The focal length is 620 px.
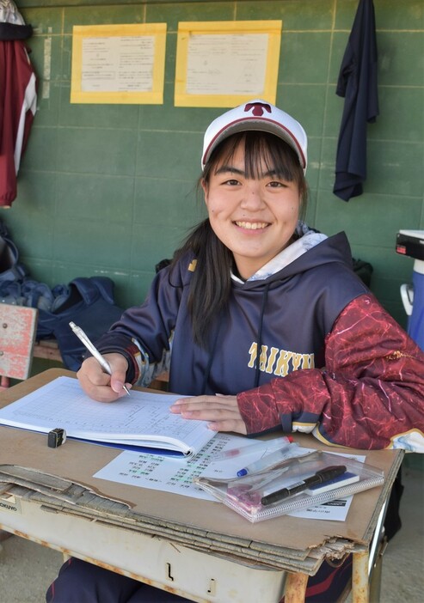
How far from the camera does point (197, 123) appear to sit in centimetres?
350

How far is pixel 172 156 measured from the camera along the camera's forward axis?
3586mm

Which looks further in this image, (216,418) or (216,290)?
(216,290)

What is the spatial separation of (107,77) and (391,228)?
1.86 m

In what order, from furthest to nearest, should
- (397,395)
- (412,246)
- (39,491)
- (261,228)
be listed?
(412,246), (261,228), (397,395), (39,491)

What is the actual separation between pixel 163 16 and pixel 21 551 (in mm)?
2811

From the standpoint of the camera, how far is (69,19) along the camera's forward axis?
12.1ft

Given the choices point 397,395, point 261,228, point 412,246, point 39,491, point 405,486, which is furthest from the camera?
point 405,486

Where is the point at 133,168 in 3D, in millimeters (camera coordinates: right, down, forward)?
(-464, -788, 3686)

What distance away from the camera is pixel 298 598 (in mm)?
902

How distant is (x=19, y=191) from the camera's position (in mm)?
3975

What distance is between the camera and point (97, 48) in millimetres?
3650

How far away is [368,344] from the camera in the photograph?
4.35 ft

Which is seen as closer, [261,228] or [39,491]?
[39,491]

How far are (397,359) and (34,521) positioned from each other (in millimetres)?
771

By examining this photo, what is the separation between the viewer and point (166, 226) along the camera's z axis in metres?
3.66

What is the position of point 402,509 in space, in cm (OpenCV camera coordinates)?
(90, 99, 294)

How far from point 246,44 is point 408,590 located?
8.89 feet

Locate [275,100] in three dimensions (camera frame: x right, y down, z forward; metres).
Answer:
(0.34, -1.08, 3.33)

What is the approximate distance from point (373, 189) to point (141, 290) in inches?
58.1

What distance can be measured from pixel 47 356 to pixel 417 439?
2.49m

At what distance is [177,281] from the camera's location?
5.64 feet

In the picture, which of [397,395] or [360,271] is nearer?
[397,395]
